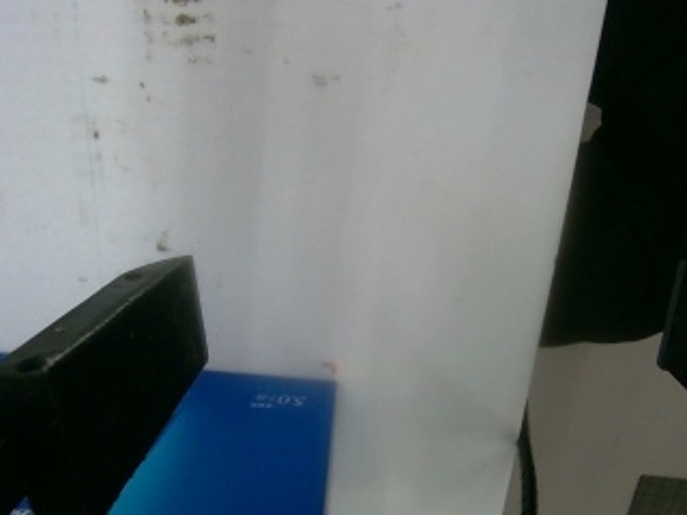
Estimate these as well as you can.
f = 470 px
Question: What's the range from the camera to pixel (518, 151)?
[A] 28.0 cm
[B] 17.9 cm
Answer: A

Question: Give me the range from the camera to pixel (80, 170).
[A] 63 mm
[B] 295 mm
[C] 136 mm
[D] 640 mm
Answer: B

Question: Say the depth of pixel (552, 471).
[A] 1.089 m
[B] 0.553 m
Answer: A

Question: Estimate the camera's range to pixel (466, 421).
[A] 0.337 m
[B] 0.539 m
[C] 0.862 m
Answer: A

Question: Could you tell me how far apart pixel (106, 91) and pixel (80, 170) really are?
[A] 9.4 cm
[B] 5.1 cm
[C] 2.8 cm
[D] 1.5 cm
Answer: B

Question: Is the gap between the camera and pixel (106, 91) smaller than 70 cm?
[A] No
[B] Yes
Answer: B

